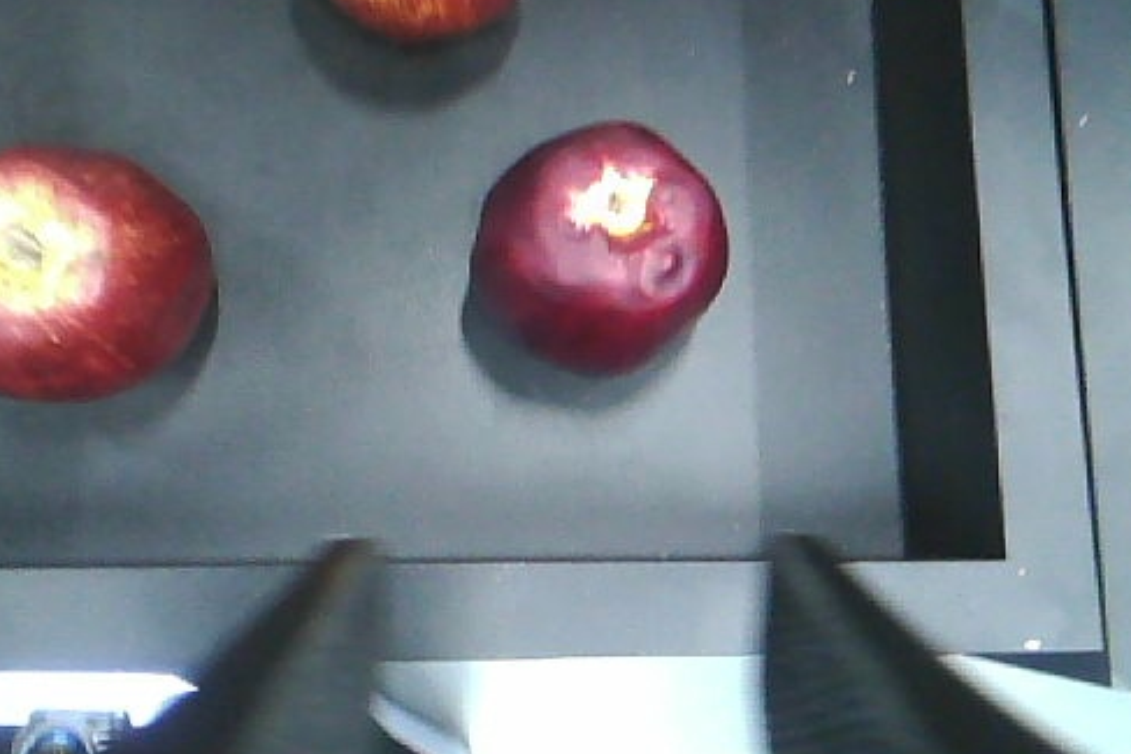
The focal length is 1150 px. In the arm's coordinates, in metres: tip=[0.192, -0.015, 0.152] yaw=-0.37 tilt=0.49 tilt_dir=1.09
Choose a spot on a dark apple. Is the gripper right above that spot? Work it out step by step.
Dark apple: pixel (68, 277)
Where the gripper would land: (512, 518)
Gap right in the picture ≈ -0.116 m
Gap up in the picture ≈ 0.063 m
Picture right, in the arm's axes = (cos(yaw), sin(yaw)) = (cos(-0.37), sin(-0.37)) = (0.932, -0.362)
Picture up, in the arm's axes = (-sin(yaw), cos(yaw)) = (0.362, 0.932)
Move = gap right × picture right + gap up × picture up = -0.116 × (0.932, -0.362) + 0.063 × (0.362, 0.932) = (-0.085, 0.101) m
Target = tip + move = (0.192, -0.015) + (-0.085, 0.101) = (0.107, 0.086) m
Length of the move = √((-0.085)² + 0.101²) = 0.132 m
Lined up (within 0.02 m)? 0.132 ≥ 0.02, so no
